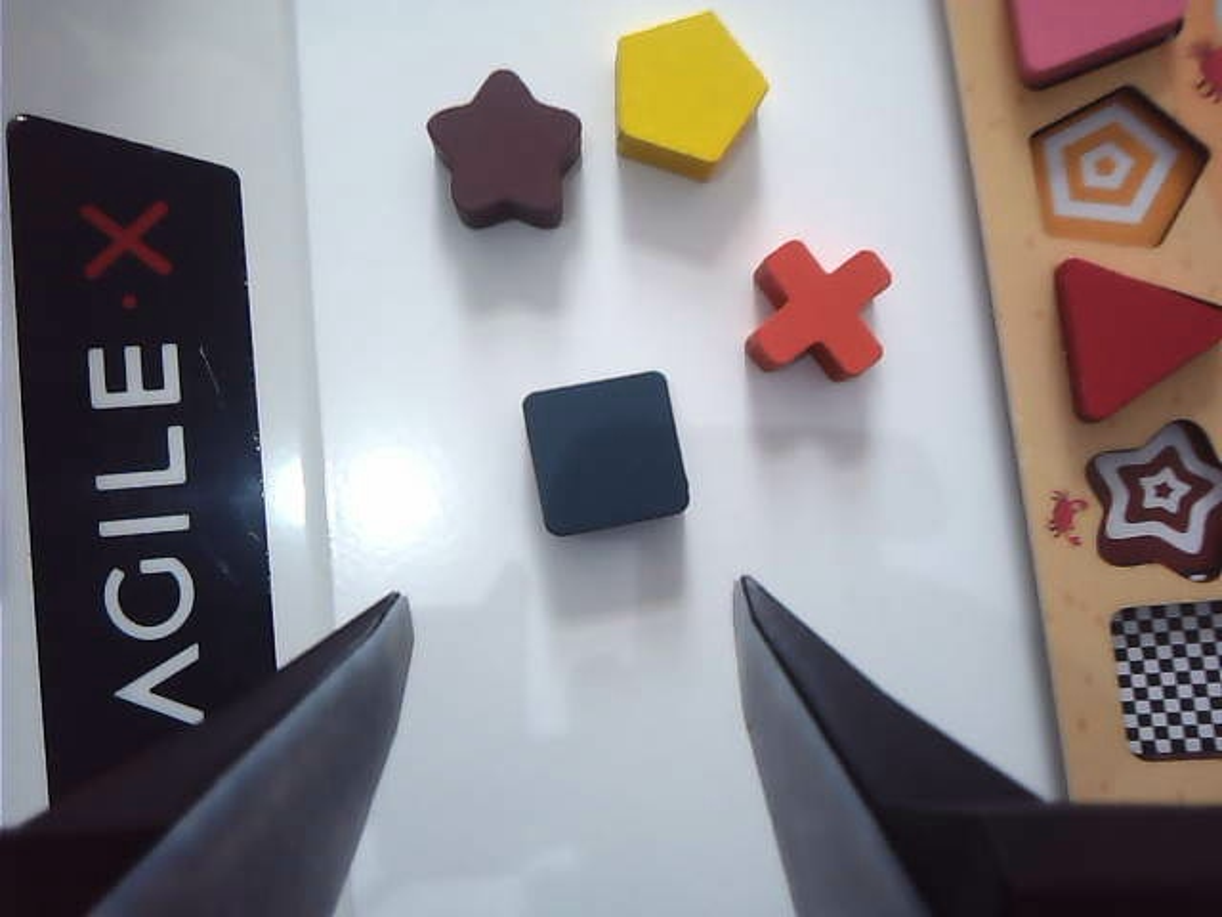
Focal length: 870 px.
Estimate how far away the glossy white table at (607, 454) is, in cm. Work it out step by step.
Actual size ≈ 16.3 cm
Endpoints: (327, 470), (1004, 433)
Size in pixels = sqrt((1004 - 327)^2 + (470 - 433)^2) = 678 px
Depth = focal length * actual size / size in pixels = 870 * 16.3 / 678 = 20.9 cm
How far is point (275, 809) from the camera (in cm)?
7.5
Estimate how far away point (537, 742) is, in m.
0.20
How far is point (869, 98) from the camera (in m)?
0.22
